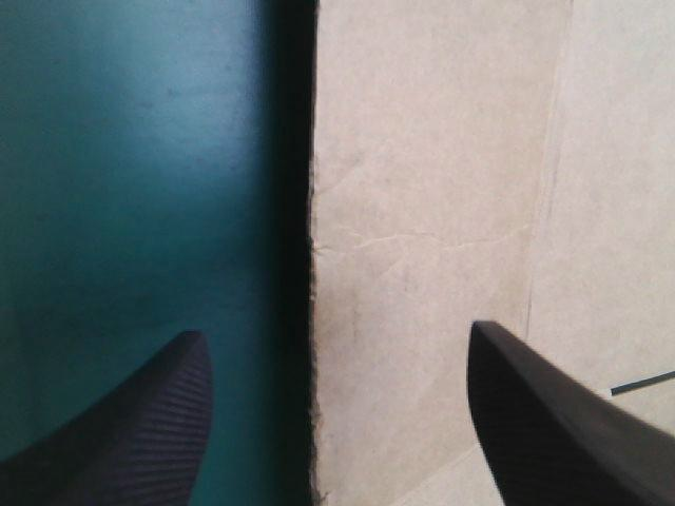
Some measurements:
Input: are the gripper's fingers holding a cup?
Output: no, they aren't
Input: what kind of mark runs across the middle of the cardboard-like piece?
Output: a thin crease
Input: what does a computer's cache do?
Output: it keeps often-used data close by so it can be fetched faster.
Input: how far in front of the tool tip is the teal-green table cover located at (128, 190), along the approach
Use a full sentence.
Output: The gripper's remaining advance to be level with the teal-green table cover located at (128, 190) is 30 millimeters.
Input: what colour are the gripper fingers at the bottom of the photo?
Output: black
